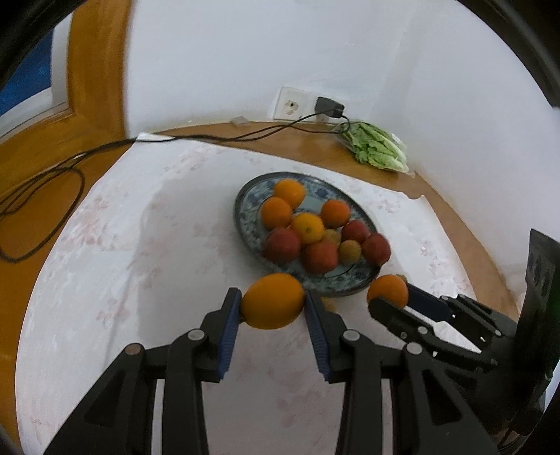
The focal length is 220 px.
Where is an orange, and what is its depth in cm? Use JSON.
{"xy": [272, 301], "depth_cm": 11.0}
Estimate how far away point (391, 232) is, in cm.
28.7
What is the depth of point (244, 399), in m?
0.120
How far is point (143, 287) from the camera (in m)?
0.151
